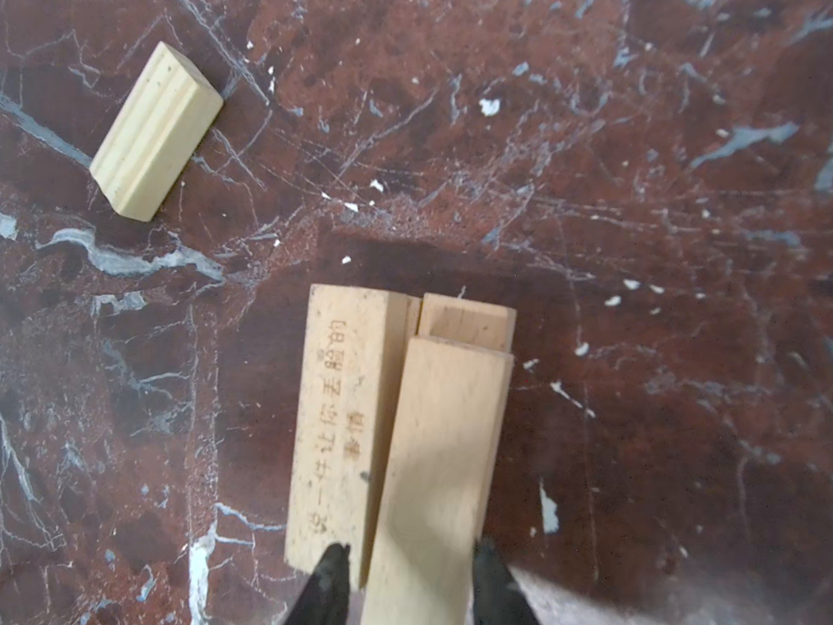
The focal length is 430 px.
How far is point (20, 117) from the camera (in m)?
0.229
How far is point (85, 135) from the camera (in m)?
0.208
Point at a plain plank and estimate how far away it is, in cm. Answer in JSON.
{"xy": [431, 496], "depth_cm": 10.6}
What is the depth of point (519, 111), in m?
0.129
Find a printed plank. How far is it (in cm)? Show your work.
Pixel: (339, 423)
Edge pixels: (296, 428), (390, 440)
Size in the image = √((390 - 296)² + (440 - 428)²) = 95 px
Physical size ≈ 2.8 cm
Distance = focal length × physical size / size in the image = 430 × 2.8 / 95 = 12.7 cm
